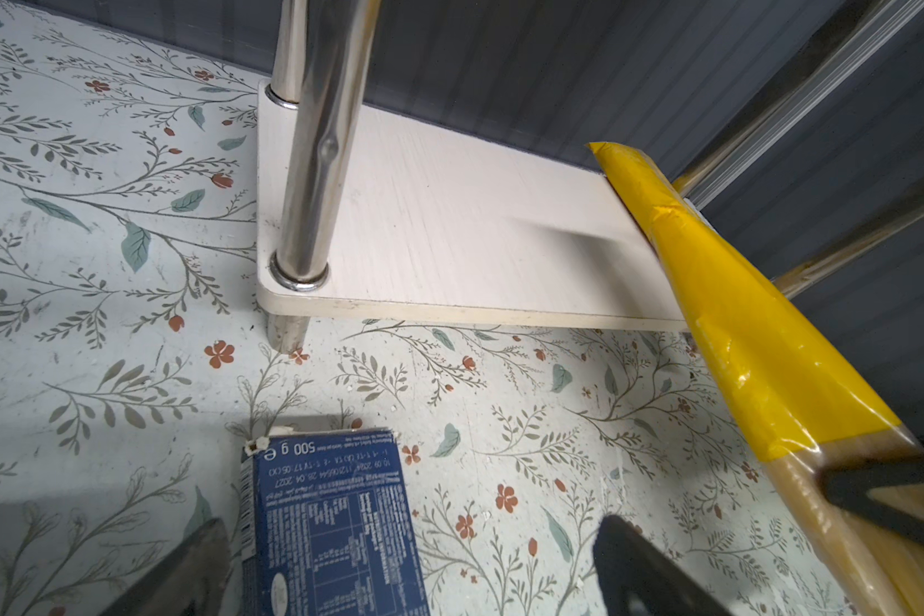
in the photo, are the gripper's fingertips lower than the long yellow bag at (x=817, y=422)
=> Yes.
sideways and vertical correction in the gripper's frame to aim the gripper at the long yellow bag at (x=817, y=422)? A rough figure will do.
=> 0.21 metres right, 0.04 metres down.
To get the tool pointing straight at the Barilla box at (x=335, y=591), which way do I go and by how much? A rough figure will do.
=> 0.03 metres left, 0.07 metres down.
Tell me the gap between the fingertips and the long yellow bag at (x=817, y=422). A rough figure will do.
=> Approximately 0.23 metres.
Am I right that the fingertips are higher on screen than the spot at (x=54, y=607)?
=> Yes.
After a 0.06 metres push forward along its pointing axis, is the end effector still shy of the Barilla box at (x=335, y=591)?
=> No.
